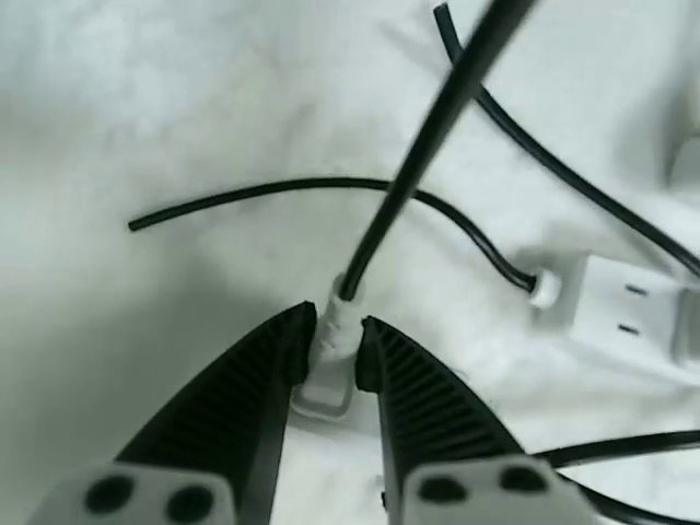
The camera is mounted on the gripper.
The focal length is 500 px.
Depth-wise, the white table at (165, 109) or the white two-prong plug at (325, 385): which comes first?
The white two-prong plug.

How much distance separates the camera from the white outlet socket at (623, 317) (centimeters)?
14.8 cm.

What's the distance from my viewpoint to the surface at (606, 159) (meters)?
0.176 m.

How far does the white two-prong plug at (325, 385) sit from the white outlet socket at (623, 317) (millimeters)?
91 mm.

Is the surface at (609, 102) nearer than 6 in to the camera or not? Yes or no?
No.

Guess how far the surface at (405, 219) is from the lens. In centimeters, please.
16.8 cm.

